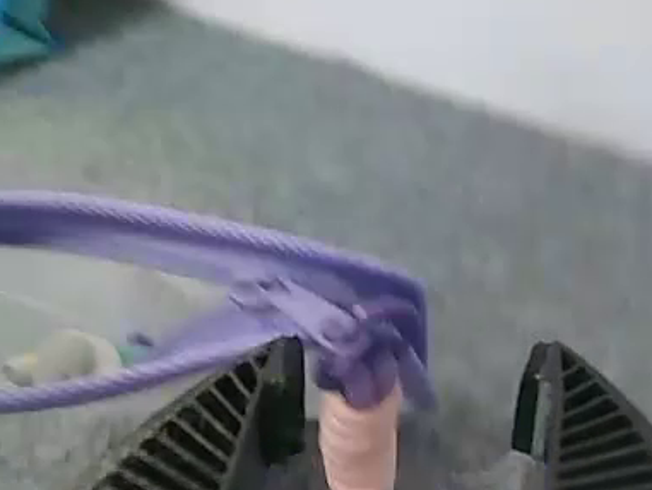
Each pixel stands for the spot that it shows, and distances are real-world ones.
**Question:** how far pixel (533, 196) from pixel (613, 83)
**Answer:** approximately 10.7 centimetres

**Question:** Quick one: pixel (149, 322) or pixel (4, 31), which is farther out from the camera?
**Answer:** pixel (4, 31)

**Question:** Compare the depth of pixel (613, 83) and pixel (76, 451). Which is farther?
**Answer:** pixel (613, 83)

**Question:** From the camera, how far is pixel (533, 196)?
**Answer:** approximately 43.0 centimetres

**Question:** How far is pixel (478, 352) from me, looking through this camera?
**Answer:** approximately 35.7 centimetres

**Question:** In this picture, how far from the camera is pixel (527, 331)?
**Answer:** approximately 36.3 centimetres

